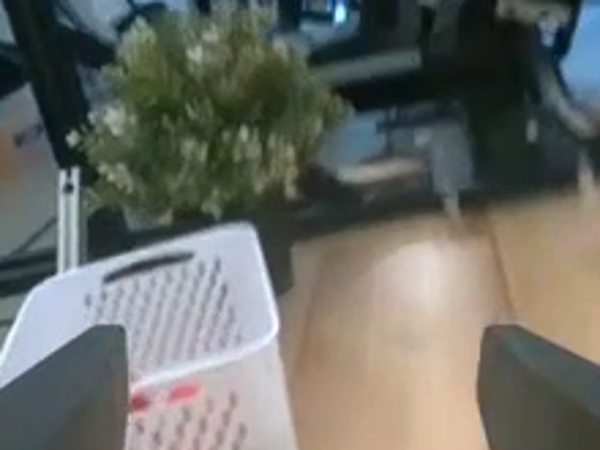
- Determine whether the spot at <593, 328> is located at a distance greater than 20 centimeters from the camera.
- yes
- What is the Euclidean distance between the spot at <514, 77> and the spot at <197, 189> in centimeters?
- about 31.2 centimeters
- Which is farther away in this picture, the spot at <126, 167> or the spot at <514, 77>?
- the spot at <514, 77>
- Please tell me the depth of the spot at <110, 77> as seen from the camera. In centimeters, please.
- about 63.9 centimeters
